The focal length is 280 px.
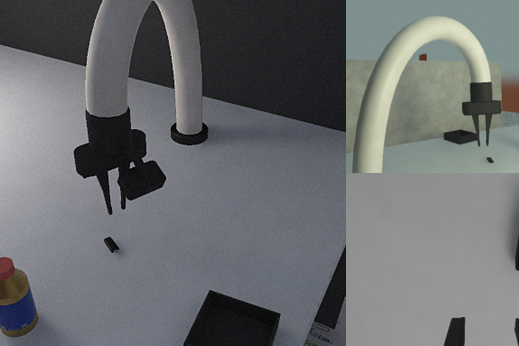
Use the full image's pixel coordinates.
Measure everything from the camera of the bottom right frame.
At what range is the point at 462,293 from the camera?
16.8 cm

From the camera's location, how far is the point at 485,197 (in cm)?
14.5

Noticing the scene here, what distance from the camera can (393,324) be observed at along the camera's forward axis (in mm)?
182

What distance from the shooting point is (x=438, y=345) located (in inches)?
7.30

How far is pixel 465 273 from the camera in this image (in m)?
0.163

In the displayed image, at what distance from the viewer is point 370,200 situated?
6.02 inches

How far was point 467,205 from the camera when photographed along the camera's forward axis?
148mm

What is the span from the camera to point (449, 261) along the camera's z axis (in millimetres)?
161
